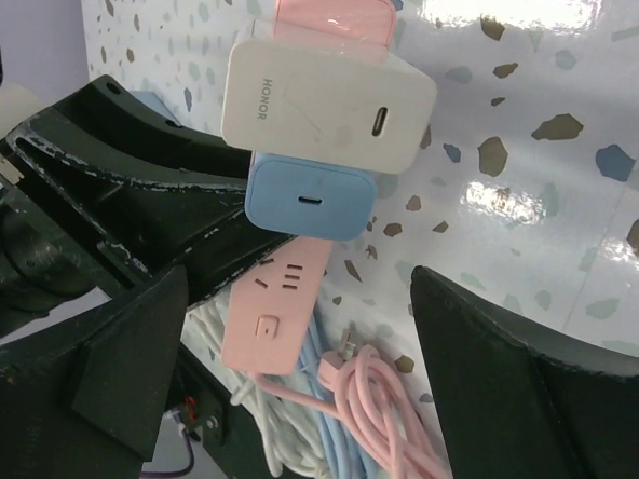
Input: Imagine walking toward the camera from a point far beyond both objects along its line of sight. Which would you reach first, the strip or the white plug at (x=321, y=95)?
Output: the strip
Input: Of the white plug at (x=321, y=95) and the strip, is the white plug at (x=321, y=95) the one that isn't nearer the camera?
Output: no
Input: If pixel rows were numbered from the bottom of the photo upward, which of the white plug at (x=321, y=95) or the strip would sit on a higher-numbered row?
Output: the white plug
